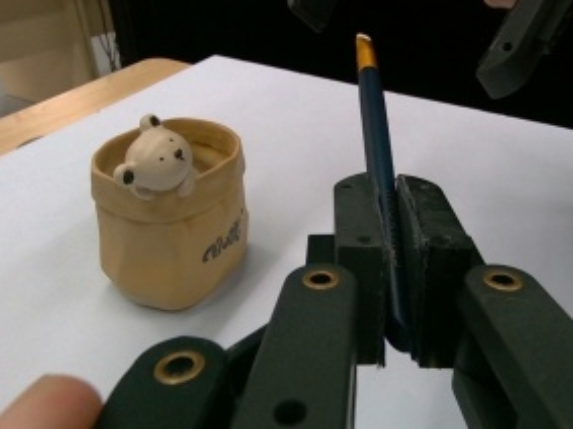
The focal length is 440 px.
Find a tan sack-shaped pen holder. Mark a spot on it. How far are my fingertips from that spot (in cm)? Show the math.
Where the fingertips would meet: at (378, 214), depth ≈ 11.2 cm
Tan sack-shaped pen holder: at (171, 233), depth ≈ 21.0 cm
Forward = object depth − fingertip depth = 21.0 − 11.2 = 9.8 cm
Right of the fingertips ≈ -9.1 cm
Down from the fingertips ≈ 1.1 cm
Straight-line distance = √(forward² + right² + down²) = √(9.8² + (-9.1)² + 1.1²) = 13.4 cm
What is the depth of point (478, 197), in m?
0.351
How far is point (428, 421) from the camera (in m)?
0.201
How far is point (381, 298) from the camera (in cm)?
8.1
